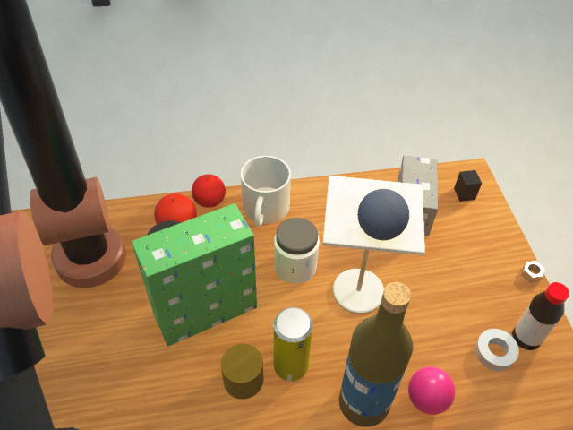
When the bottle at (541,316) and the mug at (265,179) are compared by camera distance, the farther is the mug.
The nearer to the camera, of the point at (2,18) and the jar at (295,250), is the point at (2,18).
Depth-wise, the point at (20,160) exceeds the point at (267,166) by 47 inches.
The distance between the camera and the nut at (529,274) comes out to 39 inches.
